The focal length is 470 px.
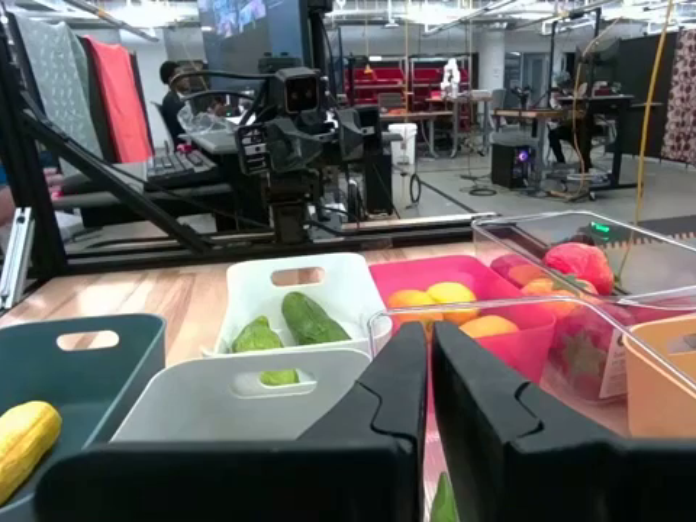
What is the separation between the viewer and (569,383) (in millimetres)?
381

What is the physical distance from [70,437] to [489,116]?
187.41 inches

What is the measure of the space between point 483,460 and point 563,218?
0.54 metres

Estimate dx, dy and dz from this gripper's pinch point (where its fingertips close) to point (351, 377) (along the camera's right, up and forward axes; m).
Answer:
(-0.016, -0.060, 0.213)

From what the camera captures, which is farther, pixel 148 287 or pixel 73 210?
pixel 73 210

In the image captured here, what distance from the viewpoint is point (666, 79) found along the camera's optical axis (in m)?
4.54

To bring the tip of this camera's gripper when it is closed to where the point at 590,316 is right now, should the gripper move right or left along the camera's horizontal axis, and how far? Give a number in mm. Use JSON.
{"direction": "right", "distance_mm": 169}

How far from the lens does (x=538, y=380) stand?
39.1 cm

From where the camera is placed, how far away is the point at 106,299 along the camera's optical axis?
0.65 metres

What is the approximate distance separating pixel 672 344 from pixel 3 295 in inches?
29.37

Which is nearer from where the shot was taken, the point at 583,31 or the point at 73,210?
the point at 73,210

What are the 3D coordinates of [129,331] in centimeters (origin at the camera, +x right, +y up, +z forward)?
(-17.8, -5.8, 40.0)

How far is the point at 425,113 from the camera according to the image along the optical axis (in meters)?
4.39

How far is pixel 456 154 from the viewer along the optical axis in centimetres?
478.7

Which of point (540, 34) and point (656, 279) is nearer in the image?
point (656, 279)

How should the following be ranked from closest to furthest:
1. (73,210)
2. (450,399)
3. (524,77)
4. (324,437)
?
(324,437) < (450,399) < (73,210) < (524,77)

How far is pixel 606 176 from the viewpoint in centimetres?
413.6

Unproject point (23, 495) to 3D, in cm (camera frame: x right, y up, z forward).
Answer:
(-20.2, -14.6, 30.7)

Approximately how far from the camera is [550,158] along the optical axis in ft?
14.42

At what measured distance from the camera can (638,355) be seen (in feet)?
0.92

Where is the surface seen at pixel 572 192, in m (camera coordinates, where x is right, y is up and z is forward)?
(1.945, 0.598, 3.947)

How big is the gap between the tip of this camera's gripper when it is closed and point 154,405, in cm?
23.9

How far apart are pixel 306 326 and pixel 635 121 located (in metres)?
4.69

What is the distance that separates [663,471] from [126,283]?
0.75 m

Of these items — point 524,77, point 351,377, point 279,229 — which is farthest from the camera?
point 524,77

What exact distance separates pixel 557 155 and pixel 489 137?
2.352 ft

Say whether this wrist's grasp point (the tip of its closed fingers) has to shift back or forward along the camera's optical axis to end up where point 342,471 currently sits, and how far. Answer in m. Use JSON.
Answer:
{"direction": "back", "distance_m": 0.072}
